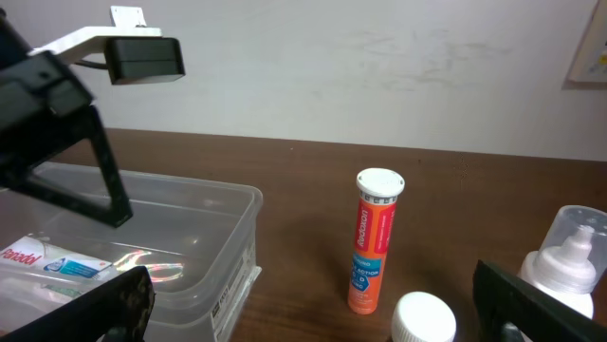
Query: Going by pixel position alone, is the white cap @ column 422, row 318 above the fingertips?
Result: no
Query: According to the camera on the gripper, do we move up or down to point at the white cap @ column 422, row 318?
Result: down
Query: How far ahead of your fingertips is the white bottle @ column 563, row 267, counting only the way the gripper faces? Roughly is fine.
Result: roughly 7 cm
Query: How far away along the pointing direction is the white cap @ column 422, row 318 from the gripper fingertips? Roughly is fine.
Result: roughly 4 cm
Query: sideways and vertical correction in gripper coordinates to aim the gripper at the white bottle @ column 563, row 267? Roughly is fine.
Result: 16 cm to the right / 6 cm down
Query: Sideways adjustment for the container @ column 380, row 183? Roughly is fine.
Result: 6 cm to the right
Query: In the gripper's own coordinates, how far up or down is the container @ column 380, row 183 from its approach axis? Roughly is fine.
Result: 3 cm down
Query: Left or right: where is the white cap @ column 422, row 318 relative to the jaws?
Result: right
